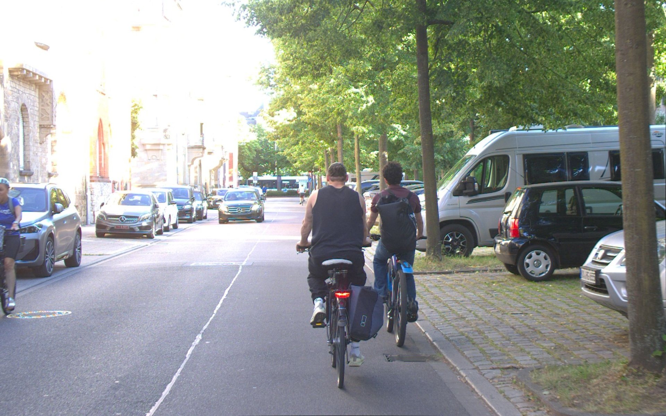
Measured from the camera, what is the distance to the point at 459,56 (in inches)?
795

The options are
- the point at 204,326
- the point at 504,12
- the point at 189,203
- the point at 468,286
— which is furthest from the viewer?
the point at 189,203

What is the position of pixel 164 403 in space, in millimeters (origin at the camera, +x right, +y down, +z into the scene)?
(-1199, 1429, 8548)

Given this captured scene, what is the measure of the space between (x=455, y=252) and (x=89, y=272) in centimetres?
672

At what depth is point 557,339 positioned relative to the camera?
11.5 meters

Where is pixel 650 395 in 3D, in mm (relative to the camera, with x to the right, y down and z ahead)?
(2090, 1244, 7756)

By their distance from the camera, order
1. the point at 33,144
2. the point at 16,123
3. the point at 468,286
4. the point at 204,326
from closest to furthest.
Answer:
the point at 204,326
the point at 468,286
the point at 16,123
the point at 33,144

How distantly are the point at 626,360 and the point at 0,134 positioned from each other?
2543 centimetres

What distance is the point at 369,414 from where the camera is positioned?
26.8 feet

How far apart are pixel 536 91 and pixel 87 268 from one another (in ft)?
29.4

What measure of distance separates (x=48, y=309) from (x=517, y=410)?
28.0 ft

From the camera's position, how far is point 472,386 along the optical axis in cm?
944

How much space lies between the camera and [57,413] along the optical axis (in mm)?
8086

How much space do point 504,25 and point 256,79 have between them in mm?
39651

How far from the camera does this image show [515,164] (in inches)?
948

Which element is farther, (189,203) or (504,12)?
(189,203)

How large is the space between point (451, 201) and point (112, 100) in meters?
29.0

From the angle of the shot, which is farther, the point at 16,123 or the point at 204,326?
the point at 16,123

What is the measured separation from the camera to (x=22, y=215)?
1453cm

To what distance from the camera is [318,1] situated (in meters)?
18.7

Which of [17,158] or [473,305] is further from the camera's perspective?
[17,158]

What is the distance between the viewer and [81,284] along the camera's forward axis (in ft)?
61.5

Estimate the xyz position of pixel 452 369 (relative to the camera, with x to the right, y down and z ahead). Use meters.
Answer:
(1.06, 1.43, 10.32)
